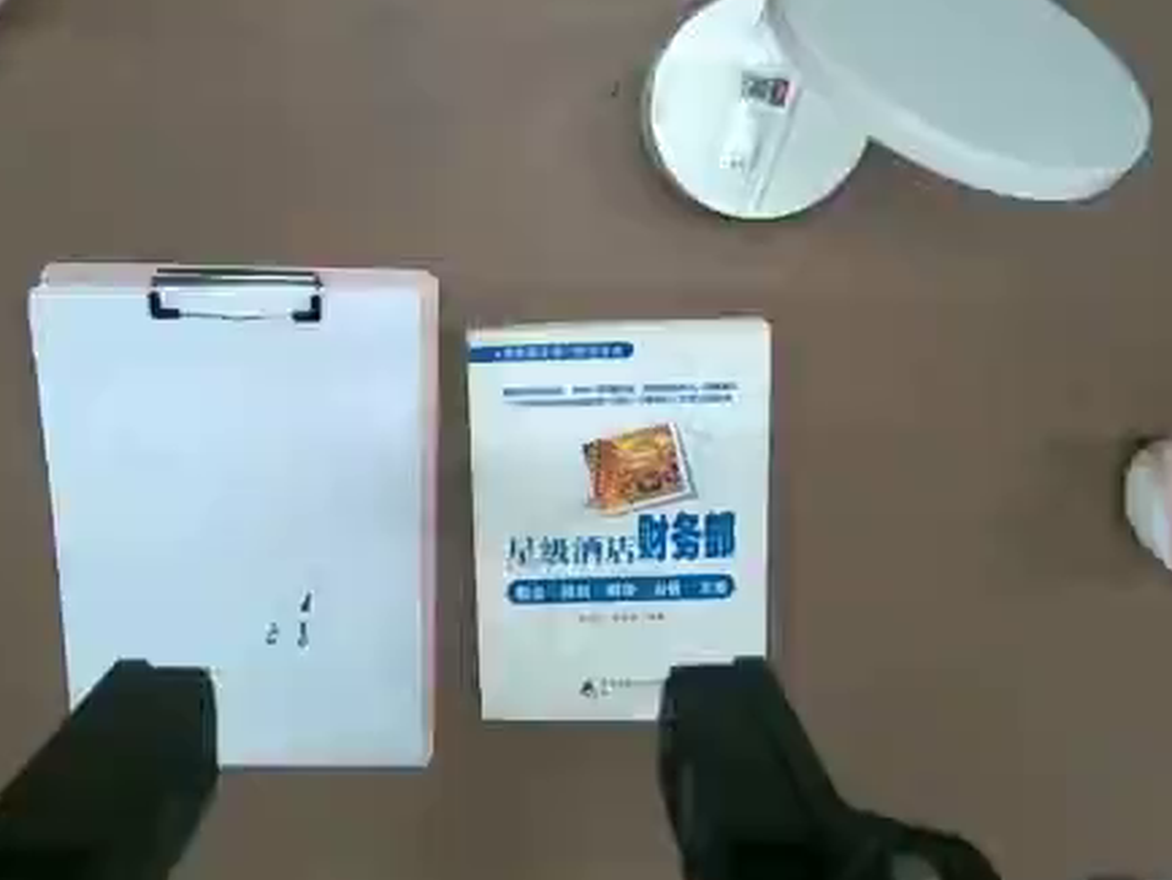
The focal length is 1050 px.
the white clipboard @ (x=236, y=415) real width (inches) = 8.8
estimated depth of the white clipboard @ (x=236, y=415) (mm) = 598
